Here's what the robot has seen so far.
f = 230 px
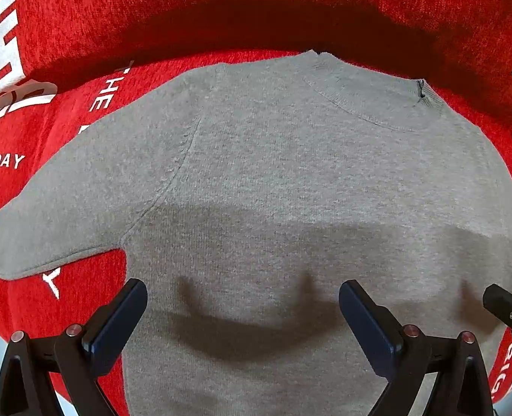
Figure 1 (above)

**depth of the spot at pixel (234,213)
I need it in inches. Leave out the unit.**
5.9

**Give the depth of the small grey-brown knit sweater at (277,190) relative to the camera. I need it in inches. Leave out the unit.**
6.0

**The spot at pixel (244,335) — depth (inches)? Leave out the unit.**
5.0

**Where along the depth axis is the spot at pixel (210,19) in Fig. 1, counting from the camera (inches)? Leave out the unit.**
7.4

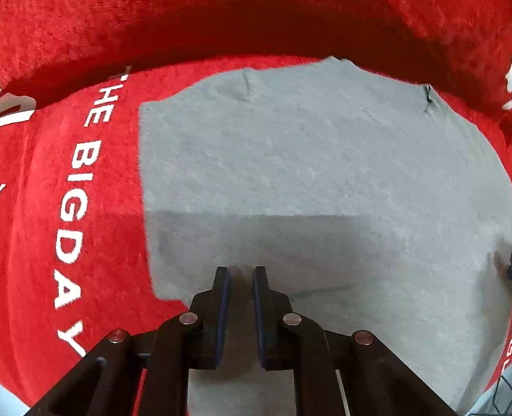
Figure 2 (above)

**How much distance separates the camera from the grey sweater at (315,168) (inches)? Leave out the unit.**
6.6

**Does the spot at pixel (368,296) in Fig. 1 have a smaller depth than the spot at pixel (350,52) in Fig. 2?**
Yes.

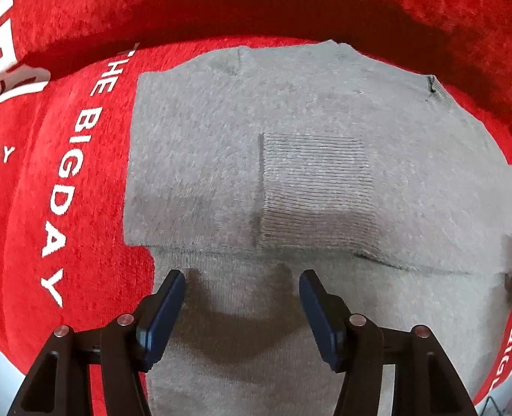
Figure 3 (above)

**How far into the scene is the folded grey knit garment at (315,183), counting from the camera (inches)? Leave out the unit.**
6.2

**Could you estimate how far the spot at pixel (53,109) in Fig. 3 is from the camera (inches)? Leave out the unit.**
8.1

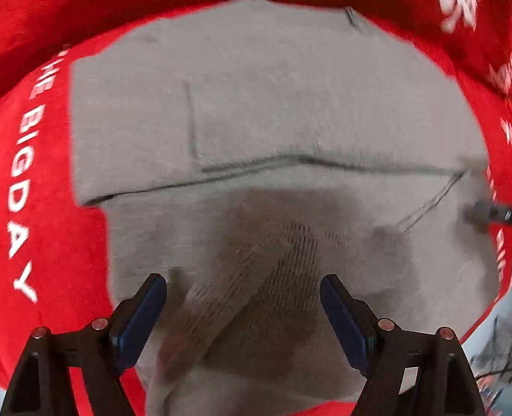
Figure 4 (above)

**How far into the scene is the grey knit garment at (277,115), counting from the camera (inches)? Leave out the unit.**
5.9

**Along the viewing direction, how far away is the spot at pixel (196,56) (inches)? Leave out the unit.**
6.4

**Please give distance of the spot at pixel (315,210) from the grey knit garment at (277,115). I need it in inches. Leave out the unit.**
2.8

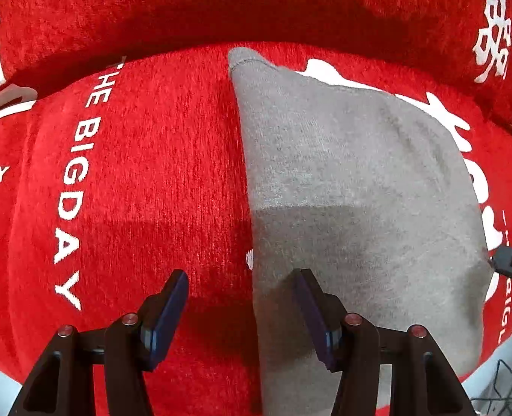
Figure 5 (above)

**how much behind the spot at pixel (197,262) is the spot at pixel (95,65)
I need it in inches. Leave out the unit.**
1.3

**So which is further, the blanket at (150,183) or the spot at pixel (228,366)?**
blanket at (150,183)

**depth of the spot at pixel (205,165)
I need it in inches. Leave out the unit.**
7.2

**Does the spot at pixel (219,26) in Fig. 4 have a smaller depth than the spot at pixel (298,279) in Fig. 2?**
No.

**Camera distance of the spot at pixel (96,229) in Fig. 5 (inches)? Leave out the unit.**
6.3

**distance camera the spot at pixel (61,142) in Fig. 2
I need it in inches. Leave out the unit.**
7.0

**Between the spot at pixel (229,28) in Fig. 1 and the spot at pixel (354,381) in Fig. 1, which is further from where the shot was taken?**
spot at pixel (229,28) in Fig. 1

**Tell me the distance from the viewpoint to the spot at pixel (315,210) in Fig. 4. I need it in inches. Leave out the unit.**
6.2

